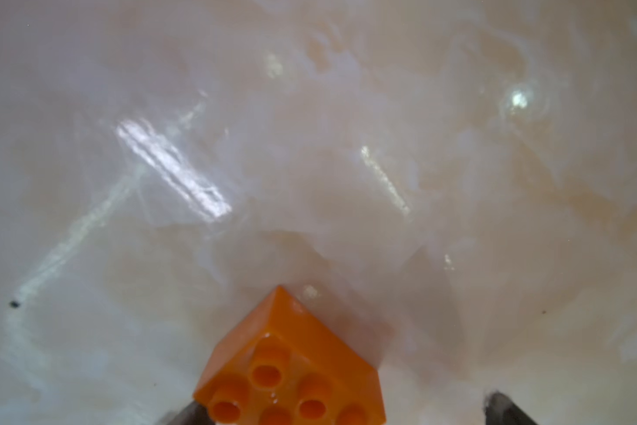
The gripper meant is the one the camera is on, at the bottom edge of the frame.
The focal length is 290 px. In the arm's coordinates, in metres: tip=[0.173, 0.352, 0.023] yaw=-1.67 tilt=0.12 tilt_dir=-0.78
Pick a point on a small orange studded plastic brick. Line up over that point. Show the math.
Small orange studded plastic brick: pixel (294, 392)
Spot straight below the gripper: (347, 416)
Error right in the image: about -0.016 m
Error up in the image: about 0.018 m
Image right, in the arm's axes = (cos(yaw), sin(yaw)) = (cos(-1.67), sin(-1.67)) = (-0.099, -0.995)
Image up, in the arm's axes = (-sin(yaw), cos(yaw)) = (0.995, -0.099)
Move = error right * image right + error up * image up = -0.016 * (-0.099, -0.995) + 0.018 * (0.995, -0.099) = (0.019, 0.014) m
Goal = tip + move = (0.173, 0.352) + (0.019, 0.014) = (0.192, 0.366) m
Length of the move = sqrt(0.019^2 + 0.014^2) = 0.024 m
Lined up to begin with (within 0.02 m)? 0.024 >= 0.02, so no
